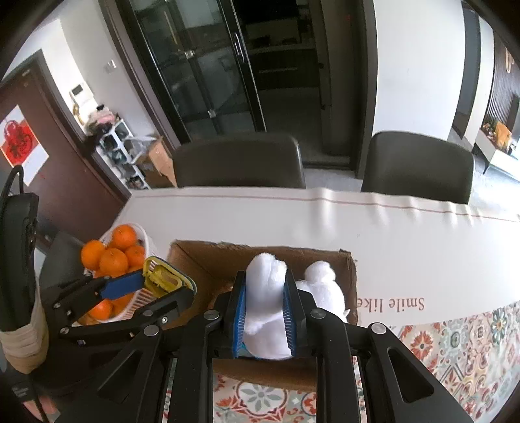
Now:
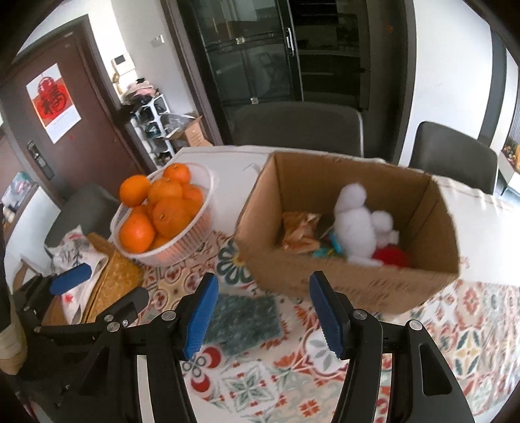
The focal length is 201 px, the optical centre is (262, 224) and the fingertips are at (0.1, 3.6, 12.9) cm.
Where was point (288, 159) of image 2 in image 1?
[190, 247]
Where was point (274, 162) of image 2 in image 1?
[179, 248]
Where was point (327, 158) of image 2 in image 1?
[222, 247]
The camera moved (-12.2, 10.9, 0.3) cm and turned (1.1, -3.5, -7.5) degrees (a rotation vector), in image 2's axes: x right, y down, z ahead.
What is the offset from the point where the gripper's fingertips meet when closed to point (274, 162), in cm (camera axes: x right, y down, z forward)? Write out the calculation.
Same point in image 1: (179, 248)
Lens distortion: too large to triangulate
Depth ≈ 27.0 cm
Right of the camera ≈ 1.6 cm
Down from the camera ≈ -8.6 cm
Offset = (right, down, depth) - fingertips = (1.6, -8.6, 27.0) - (0.1, 3.6, 12.9) = (1.5, -12.2, 14.1) cm
Is that point where the fingertips would close? no
